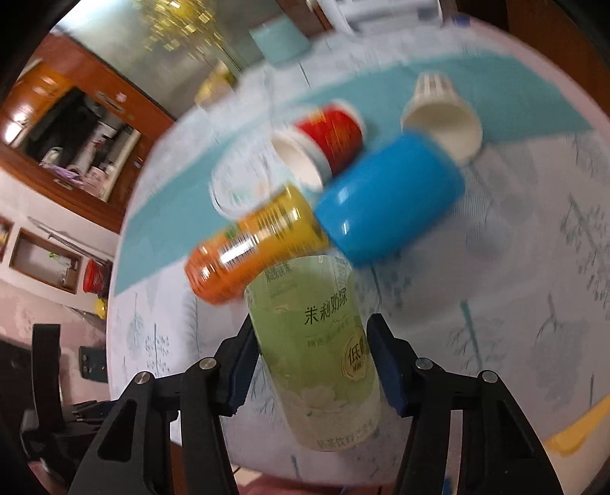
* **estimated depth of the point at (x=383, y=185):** 150 mm
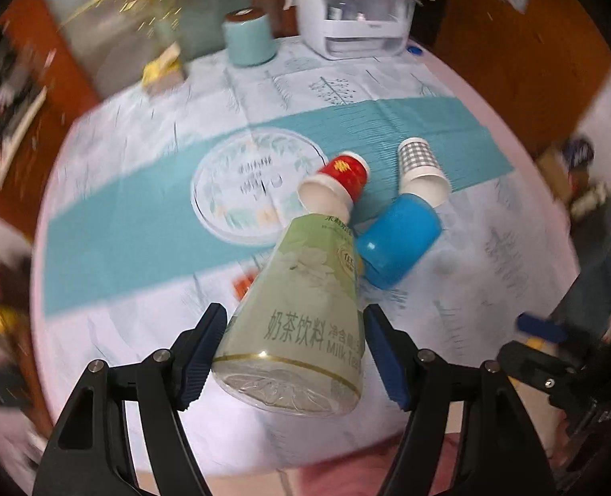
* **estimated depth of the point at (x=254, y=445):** 234 mm
